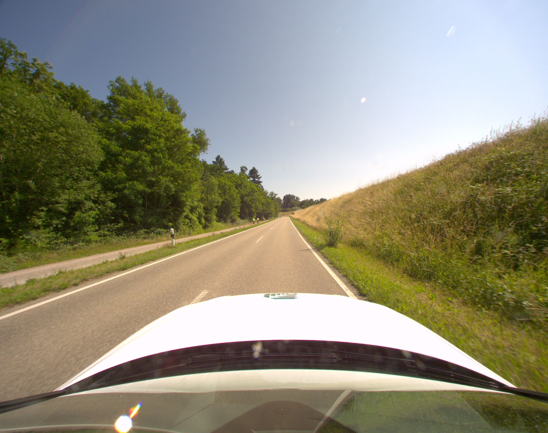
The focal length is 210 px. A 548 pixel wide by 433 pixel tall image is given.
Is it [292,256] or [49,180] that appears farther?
[49,180]

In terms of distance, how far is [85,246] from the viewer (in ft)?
38.6

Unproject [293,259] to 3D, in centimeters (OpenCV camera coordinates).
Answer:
(57, 153, 724)

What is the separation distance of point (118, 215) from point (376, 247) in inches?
693

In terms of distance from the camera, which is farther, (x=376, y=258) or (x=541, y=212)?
(x=376, y=258)

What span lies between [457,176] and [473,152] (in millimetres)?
2533

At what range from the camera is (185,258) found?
7.89 m

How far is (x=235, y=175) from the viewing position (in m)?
53.9

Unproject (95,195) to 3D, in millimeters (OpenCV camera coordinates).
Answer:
(-11361, -1211, 12791)

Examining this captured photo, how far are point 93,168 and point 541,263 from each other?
19.0 m

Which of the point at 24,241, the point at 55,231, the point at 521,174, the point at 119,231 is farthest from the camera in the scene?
the point at 119,231

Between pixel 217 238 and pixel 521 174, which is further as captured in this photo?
pixel 217 238

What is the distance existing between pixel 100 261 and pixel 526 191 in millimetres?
15278

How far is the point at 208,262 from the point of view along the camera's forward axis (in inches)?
274

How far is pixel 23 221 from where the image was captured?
34.0ft

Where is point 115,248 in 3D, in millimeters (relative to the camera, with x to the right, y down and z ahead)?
(-10275, 2056, 12969)

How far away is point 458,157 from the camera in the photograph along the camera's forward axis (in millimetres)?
10488

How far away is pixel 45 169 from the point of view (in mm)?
9855

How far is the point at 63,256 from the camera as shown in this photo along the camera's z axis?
9993mm

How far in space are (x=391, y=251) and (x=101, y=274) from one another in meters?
8.35

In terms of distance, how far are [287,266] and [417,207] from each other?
7049mm

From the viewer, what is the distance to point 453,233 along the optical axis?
5138 mm

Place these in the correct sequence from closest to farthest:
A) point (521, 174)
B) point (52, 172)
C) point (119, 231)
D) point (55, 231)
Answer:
point (521, 174) < point (52, 172) < point (55, 231) < point (119, 231)
